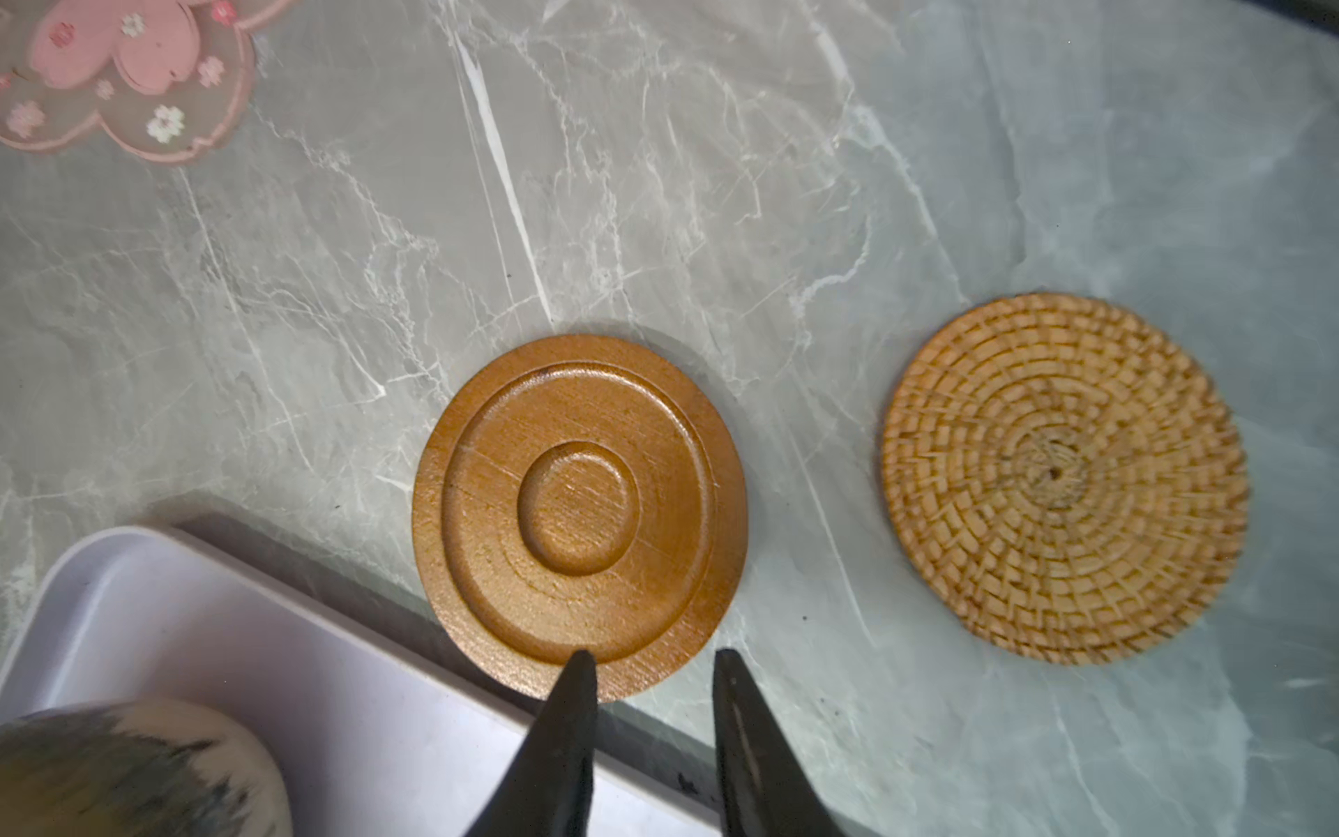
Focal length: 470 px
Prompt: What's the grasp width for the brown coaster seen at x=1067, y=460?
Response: 11 cm

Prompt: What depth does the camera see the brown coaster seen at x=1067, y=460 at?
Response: 15 cm

